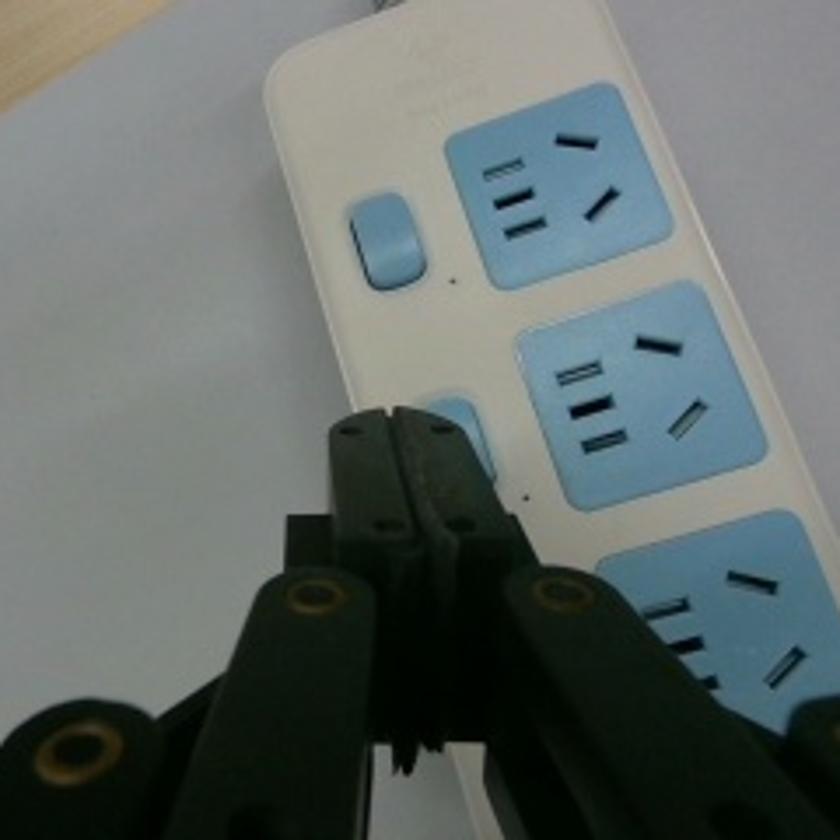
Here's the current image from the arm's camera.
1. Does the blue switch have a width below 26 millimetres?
Yes
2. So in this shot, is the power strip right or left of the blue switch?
Right
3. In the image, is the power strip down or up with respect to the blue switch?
Down
